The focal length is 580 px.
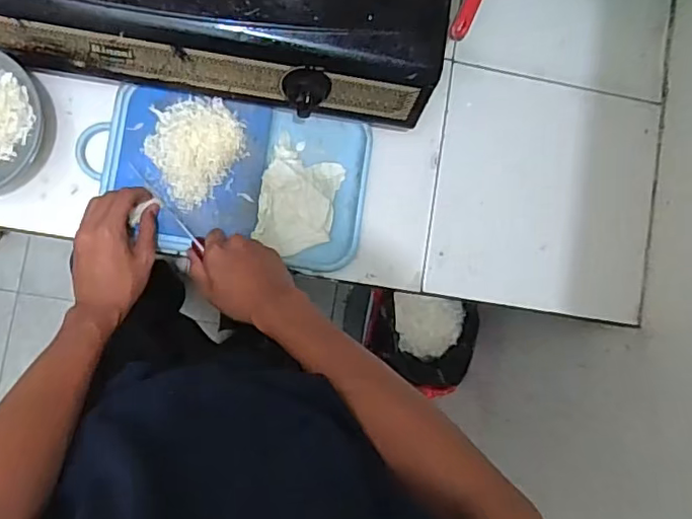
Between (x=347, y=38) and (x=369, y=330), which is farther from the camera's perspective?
(x=369, y=330)

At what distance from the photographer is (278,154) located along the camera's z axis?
67.9 cm

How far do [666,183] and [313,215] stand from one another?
0.456 m

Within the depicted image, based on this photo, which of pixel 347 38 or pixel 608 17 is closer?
pixel 347 38

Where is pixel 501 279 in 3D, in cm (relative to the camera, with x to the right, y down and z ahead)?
(19.5, 2.3, 76.3)

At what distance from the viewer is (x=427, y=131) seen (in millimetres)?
732

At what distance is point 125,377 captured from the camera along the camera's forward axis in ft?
1.671

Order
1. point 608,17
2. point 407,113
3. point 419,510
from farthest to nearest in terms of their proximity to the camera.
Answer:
point 608,17 → point 407,113 → point 419,510

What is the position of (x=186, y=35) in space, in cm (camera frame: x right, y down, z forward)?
(-16.4, -23.0, 56.7)

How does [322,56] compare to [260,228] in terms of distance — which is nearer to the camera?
[322,56]

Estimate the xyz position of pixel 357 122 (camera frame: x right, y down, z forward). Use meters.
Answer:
(0.012, -0.169, 0.698)

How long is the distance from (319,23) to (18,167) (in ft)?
1.236

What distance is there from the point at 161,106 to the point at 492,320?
0.738 meters

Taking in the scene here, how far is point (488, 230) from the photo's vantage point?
2.467ft

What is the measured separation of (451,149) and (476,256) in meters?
0.140

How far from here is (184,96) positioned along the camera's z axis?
0.645m

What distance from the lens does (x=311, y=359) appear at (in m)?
0.529

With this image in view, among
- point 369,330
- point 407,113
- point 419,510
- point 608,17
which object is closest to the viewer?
point 419,510

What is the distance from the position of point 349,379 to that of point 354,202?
269mm

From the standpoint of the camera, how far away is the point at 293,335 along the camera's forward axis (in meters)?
0.548

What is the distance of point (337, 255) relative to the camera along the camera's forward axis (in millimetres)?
700

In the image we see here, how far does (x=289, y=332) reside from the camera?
1.810ft

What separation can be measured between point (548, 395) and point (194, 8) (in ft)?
2.634
